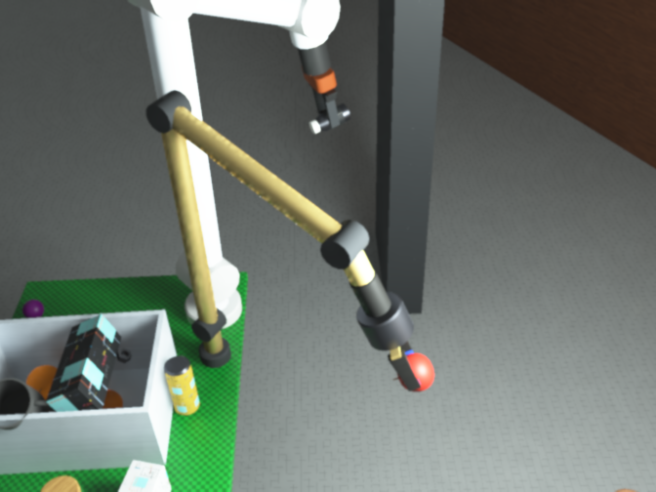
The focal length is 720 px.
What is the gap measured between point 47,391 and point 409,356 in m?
0.768

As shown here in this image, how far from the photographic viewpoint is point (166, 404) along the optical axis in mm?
1436

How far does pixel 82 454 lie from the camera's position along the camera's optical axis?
1.354 m

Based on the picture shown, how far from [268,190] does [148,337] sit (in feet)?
1.865

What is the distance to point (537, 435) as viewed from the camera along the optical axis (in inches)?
86.08

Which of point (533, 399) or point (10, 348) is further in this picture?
point (533, 399)

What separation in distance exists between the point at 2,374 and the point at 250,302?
1.227 meters

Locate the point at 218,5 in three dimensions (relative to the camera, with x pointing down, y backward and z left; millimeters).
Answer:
(-432, -1276, 197)

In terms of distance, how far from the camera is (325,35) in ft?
4.840

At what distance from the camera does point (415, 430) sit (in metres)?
2.212

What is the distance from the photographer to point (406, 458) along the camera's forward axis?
84.11 inches

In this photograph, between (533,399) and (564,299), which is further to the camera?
(564,299)

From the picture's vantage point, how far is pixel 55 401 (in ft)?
4.256

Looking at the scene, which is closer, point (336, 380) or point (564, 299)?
point (336, 380)

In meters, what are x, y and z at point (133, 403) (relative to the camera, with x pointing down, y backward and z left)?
(0.336, -1.503, 0.415)

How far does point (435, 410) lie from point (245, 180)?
1.376m

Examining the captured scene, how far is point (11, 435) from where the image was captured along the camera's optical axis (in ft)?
4.281
